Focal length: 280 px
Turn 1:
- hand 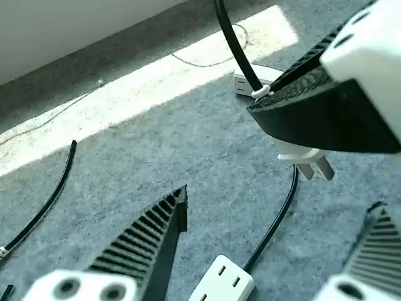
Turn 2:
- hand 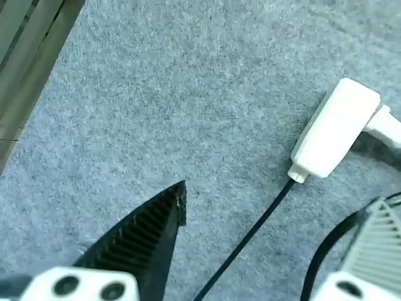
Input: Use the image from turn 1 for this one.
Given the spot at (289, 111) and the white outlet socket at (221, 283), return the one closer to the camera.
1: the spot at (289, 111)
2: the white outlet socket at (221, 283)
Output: 1
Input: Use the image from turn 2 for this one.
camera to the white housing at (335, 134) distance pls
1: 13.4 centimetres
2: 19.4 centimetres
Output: 1
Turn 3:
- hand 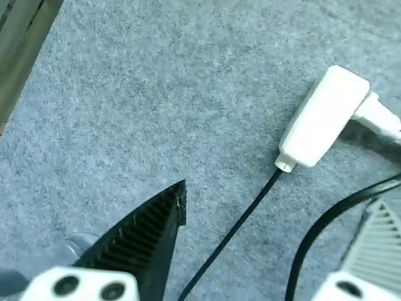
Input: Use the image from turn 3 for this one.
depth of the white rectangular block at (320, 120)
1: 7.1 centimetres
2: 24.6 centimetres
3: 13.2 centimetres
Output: 3
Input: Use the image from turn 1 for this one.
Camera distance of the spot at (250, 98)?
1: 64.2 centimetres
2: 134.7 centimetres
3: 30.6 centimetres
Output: 3
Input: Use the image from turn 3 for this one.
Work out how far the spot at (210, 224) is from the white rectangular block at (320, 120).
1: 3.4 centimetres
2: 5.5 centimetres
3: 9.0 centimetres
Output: 3
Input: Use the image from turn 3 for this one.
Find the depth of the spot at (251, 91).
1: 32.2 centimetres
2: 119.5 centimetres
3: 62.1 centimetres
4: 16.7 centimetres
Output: 4
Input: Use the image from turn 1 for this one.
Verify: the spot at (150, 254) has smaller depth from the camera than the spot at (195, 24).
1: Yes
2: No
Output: 1
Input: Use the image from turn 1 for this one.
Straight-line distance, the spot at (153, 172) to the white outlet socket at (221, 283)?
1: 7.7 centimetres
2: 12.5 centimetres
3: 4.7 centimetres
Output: 2
